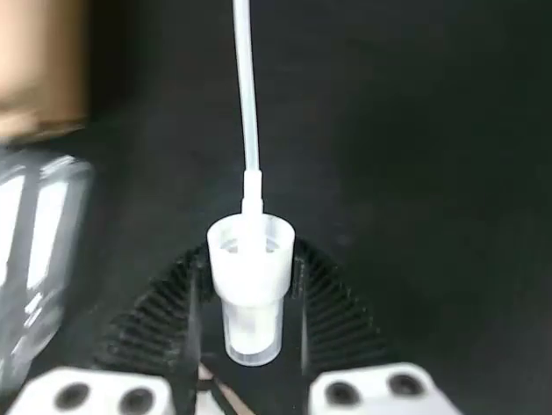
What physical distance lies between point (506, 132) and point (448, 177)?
0.037 m

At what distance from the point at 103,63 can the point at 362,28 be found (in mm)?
128

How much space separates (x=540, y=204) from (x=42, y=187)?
26.5 centimetres

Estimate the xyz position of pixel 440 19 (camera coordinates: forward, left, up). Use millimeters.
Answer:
(199, -81, 93)

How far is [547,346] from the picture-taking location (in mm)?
243

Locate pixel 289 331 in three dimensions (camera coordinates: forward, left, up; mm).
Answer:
(226, -7, -70)

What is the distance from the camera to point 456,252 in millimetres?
226

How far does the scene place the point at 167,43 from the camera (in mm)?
191

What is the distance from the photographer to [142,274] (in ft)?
0.707

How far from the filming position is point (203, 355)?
0.751ft

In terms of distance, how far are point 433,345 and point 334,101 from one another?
0.153 metres

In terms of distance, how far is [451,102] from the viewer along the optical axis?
207 millimetres

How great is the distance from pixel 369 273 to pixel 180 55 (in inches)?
5.98

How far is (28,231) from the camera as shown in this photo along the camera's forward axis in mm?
206

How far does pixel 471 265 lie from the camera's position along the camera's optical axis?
0.747 ft

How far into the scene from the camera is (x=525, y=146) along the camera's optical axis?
0.215 metres

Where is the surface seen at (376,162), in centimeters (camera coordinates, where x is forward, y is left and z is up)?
(21.1, -5.3, 2.4)
